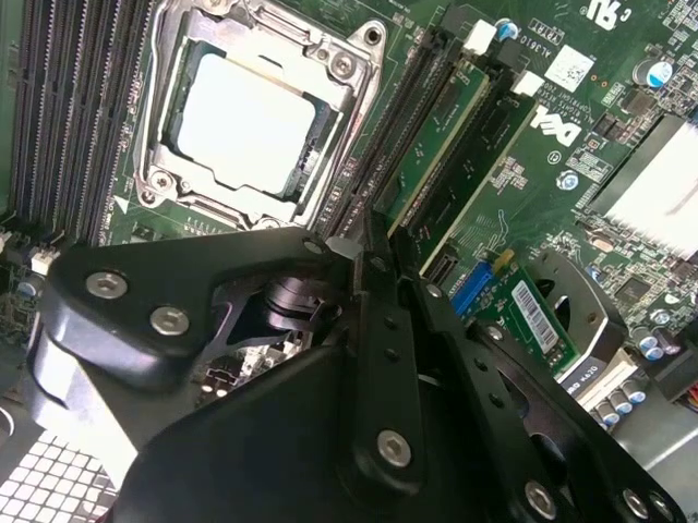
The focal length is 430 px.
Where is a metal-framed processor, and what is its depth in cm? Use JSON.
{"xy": [256, 124], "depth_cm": 15.6}
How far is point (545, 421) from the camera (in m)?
0.101
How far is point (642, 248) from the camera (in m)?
0.184
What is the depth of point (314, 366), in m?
0.084
